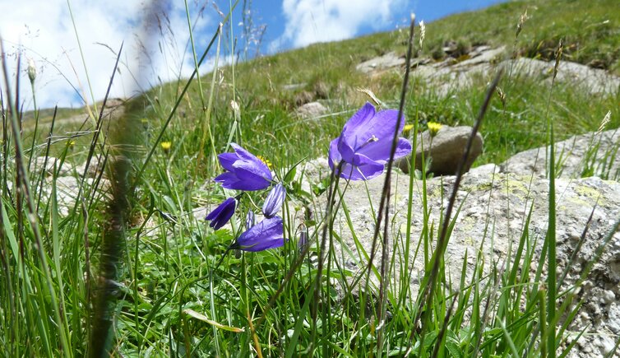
Please estimate how far the bellflower bloom at <367, 143> lies from the gray rock at <444, 150>. I need it in cm.
Answer: 48.4
Compute the depth of the bellflower bloom at <367, 143> in camera coordinates. I need it in cm.
Answer: 22.3
What depth does the camera see the gray rock at <444, 150> at? I need it in cm.
Answer: 68.7
